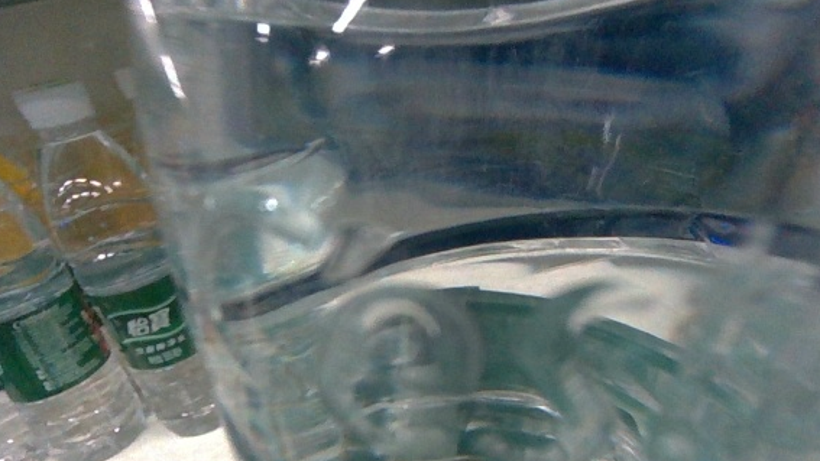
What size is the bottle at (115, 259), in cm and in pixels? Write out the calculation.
Actual span ≈ 21.9 cm
Endpoints: (58, 84), (170, 429)
Span in pixels = √((170 − 58)² + (429 − 84)²) = 363 px
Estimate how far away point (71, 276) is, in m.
0.341
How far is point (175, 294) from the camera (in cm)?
33.7
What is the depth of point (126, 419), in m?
0.384
